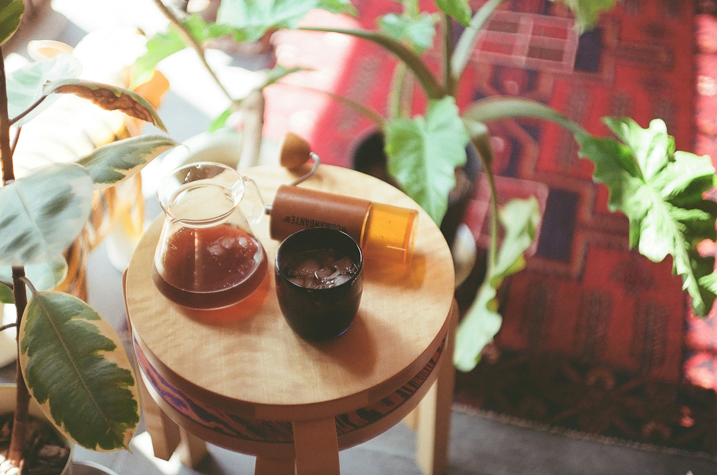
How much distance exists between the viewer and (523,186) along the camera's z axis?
1745 mm

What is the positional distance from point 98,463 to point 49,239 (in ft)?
3.01

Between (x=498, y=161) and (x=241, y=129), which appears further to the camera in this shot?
(x=498, y=161)

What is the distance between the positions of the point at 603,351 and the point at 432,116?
770 millimetres

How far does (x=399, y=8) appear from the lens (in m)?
2.23

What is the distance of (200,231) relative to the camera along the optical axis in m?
0.75

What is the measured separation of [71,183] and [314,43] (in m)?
1.75

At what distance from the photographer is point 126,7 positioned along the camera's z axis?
2.34 m

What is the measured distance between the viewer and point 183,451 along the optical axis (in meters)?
1.20

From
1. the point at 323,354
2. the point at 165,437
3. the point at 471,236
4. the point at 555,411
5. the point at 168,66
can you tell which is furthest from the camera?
the point at 168,66

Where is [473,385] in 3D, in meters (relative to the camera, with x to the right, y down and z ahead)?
(0.27, 0.34, 1.36)

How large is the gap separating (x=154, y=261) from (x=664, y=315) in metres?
1.27

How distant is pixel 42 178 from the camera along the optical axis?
546 millimetres

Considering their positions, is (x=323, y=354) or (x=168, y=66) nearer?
(x=323, y=354)

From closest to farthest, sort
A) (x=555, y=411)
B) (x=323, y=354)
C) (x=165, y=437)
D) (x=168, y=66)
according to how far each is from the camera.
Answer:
(x=323, y=354) → (x=165, y=437) → (x=555, y=411) → (x=168, y=66)

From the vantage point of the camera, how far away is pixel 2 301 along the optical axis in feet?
2.62

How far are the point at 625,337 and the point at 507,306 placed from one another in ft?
0.94

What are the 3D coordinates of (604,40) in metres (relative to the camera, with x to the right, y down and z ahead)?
(0.90, -0.72, 2.14)

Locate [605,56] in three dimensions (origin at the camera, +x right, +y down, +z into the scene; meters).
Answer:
(0.88, -0.65, 2.09)

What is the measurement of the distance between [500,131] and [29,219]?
162 centimetres

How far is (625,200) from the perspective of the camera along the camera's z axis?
0.92m

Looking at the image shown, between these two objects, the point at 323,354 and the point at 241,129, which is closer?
the point at 323,354

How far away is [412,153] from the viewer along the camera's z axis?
0.97 meters
